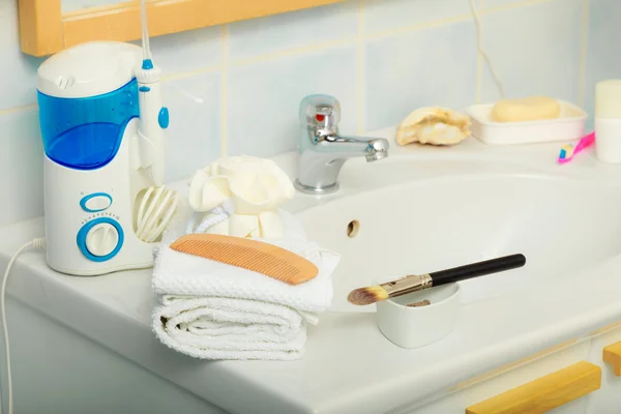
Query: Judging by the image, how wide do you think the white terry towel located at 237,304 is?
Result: The real width of the white terry towel located at 237,304 is roughly 0.18 m.
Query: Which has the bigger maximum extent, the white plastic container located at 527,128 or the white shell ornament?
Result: When the white plastic container located at 527,128 is compared to the white shell ornament, the one with the greater longest dimension is the white plastic container.
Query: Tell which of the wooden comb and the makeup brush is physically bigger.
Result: In actual size, the bigger of the wooden comb and the makeup brush is the makeup brush.
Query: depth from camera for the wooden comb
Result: The photo places the wooden comb at a depth of 1.60 m.
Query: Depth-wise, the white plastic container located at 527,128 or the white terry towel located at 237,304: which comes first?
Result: Between the white plastic container located at 527,128 and the white terry towel located at 237,304, the one that comes first in depth is the white terry towel.
